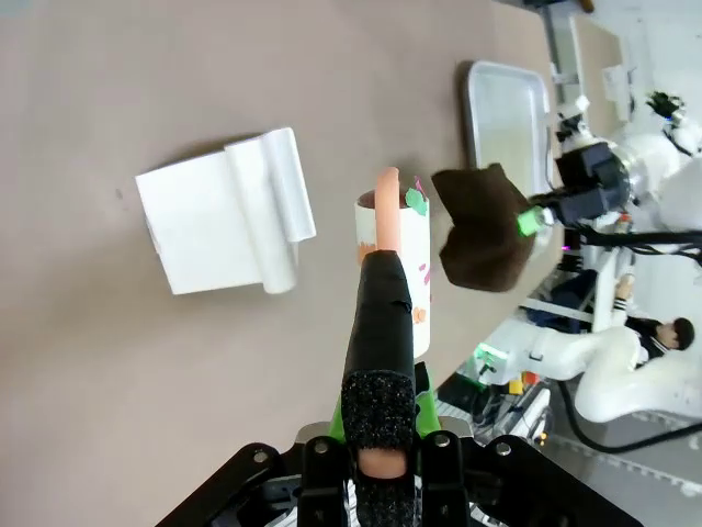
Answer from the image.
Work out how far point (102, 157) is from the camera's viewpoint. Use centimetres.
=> Roughly 25.3 cm.
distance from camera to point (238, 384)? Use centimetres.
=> 37.2 cm.
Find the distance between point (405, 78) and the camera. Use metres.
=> The depth is 0.450 m.
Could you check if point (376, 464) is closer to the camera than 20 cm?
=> Yes
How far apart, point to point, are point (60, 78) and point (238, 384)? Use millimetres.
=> Close to 319 mm.
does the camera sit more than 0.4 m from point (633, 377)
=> Yes
